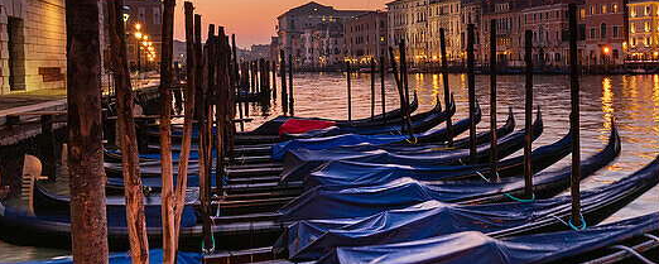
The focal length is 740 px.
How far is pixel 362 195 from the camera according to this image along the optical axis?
676 cm

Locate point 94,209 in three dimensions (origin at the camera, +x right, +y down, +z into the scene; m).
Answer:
(-0.76, 0.25, 2.65)

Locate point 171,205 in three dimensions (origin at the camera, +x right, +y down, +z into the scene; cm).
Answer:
(-76, 36, 390)

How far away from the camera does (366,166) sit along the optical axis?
851 centimetres

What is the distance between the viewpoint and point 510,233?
5675 mm

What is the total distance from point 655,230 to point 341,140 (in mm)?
6450

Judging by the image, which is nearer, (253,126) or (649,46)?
(253,126)

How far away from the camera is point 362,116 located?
2593 centimetres

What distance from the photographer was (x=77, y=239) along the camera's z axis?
8.66 ft

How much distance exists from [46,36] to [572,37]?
14524mm

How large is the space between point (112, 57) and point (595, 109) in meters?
23.3

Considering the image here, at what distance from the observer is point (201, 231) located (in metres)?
6.67

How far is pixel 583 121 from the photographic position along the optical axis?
19.9 metres

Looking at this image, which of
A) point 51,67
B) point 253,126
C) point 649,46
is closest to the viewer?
point 51,67

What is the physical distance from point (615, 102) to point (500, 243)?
2424 cm

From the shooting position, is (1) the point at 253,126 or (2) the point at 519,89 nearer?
(1) the point at 253,126

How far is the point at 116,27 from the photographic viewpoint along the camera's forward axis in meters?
3.14

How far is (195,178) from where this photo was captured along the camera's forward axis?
9.17m

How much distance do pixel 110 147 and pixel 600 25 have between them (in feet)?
165

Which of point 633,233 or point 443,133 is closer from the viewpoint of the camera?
point 633,233

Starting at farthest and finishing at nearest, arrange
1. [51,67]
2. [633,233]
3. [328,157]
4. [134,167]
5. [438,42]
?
1. [438,42]
2. [51,67]
3. [328,157]
4. [633,233]
5. [134,167]

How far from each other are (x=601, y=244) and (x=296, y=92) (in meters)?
42.6

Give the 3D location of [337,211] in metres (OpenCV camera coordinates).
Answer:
(0.09, 0.68, 6.43)
